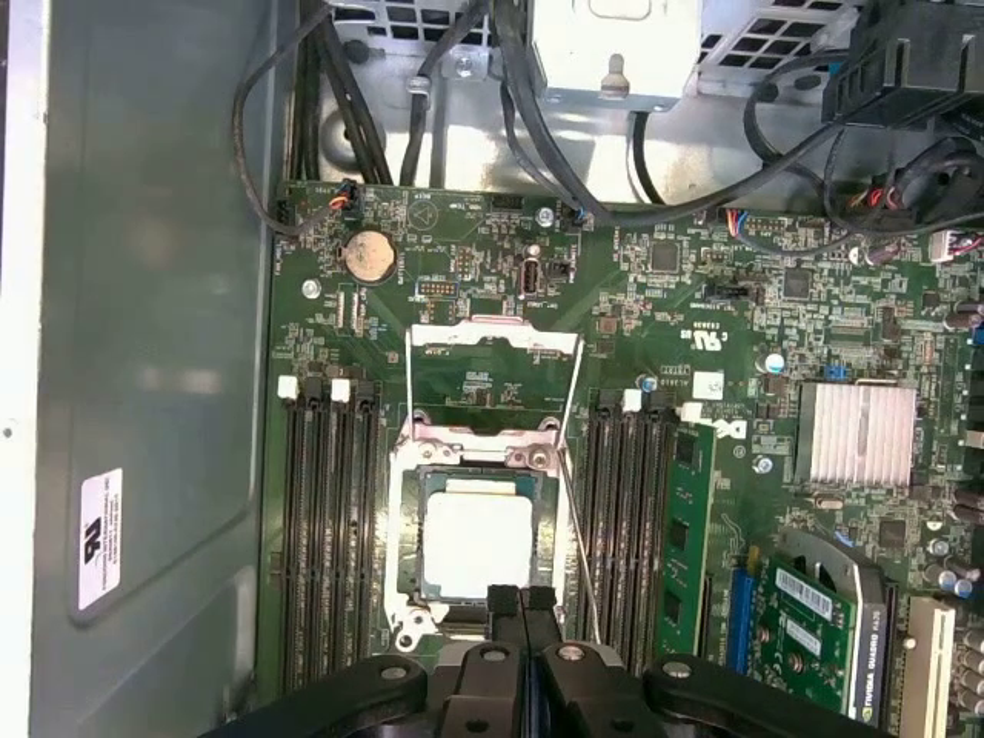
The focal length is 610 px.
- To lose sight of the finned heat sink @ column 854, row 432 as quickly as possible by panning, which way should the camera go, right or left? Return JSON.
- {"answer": "left"}
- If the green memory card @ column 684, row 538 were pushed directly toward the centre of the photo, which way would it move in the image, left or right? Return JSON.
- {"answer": "left"}
